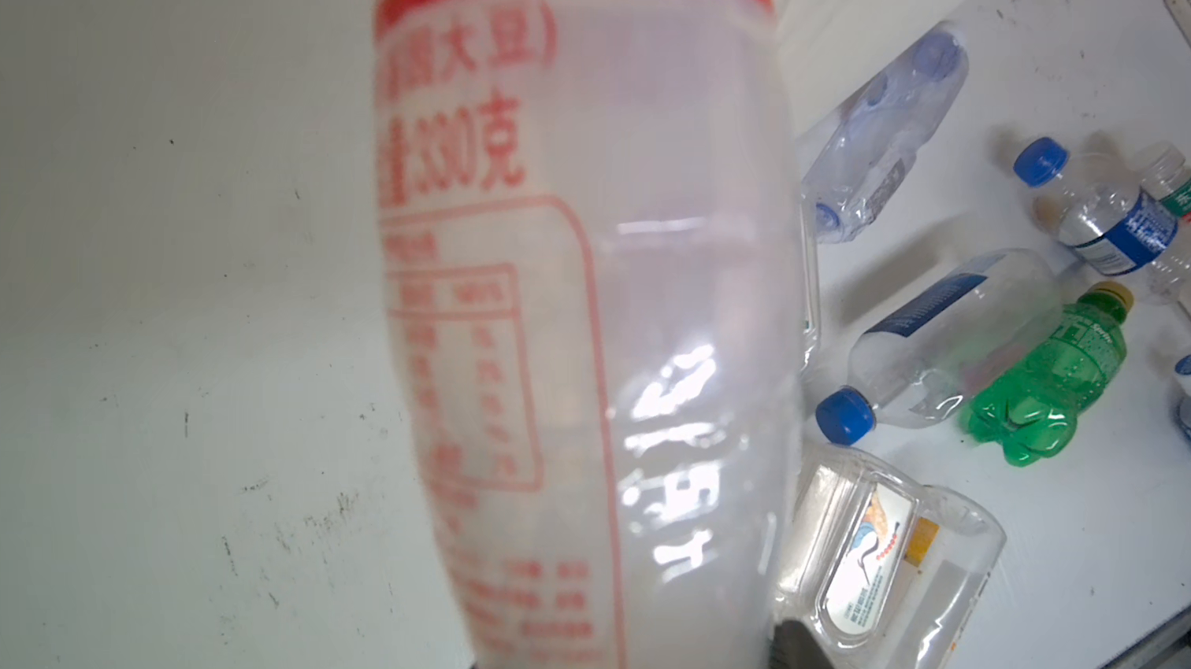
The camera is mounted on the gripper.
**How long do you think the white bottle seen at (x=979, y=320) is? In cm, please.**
18.1 cm

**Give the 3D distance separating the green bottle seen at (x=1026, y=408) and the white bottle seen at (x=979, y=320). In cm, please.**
6.8 cm

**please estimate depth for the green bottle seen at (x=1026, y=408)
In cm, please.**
34.4 cm

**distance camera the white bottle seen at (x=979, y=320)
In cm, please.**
32.9 cm

